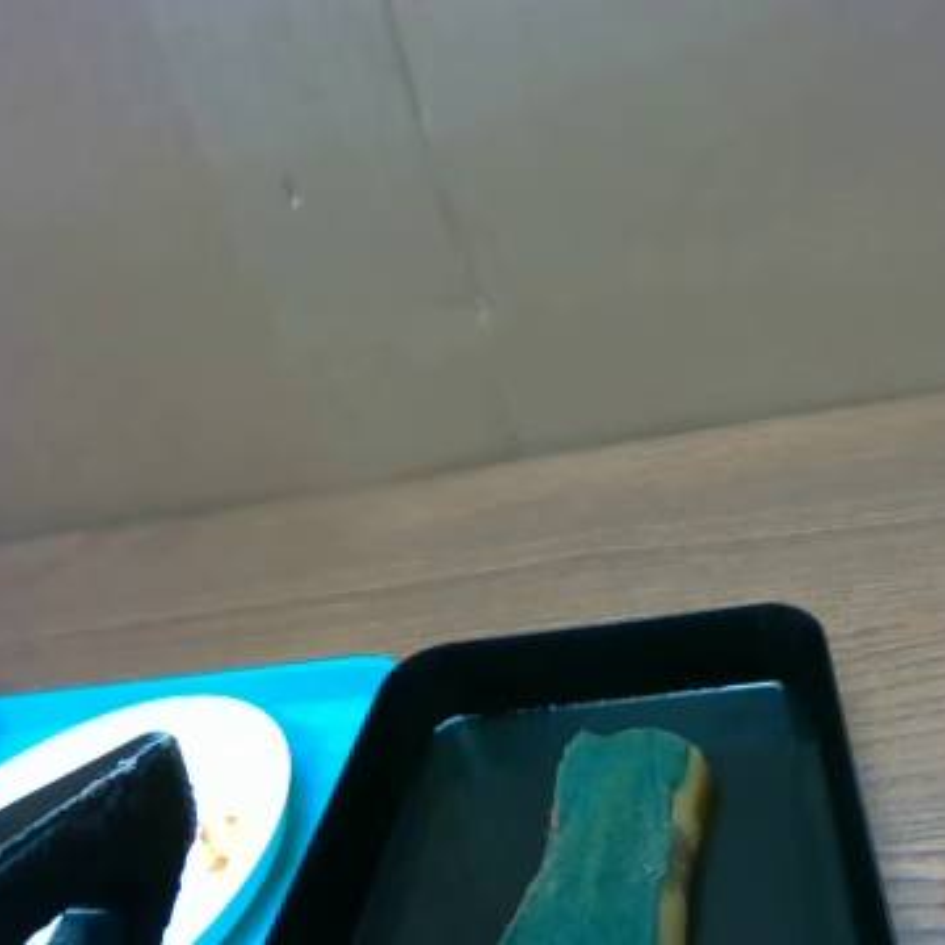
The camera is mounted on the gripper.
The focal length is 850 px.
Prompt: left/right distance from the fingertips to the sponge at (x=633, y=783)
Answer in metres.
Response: right 0.013

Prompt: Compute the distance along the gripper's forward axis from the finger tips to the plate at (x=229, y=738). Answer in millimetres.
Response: 229

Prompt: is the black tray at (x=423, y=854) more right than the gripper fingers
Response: no

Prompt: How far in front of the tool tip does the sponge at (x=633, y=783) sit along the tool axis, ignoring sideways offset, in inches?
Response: 6.0

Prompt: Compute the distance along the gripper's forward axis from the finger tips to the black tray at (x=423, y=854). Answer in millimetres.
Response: 160

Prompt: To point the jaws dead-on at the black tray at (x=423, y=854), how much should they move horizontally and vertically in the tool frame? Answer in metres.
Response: left 0.065, then down 0.195

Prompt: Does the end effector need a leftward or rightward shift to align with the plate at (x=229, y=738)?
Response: left

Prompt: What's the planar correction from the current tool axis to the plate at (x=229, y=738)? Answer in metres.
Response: left 0.168, then down 0.203

